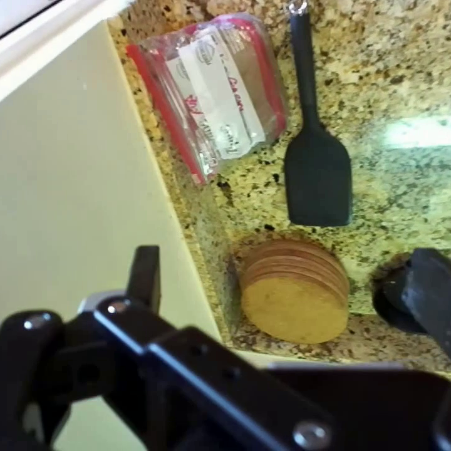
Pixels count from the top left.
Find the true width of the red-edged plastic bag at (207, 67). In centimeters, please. roughly 15.5 centimeters
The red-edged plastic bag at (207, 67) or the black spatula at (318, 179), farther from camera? the black spatula
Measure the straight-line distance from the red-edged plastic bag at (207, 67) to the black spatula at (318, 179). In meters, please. roughly 0.241 meters
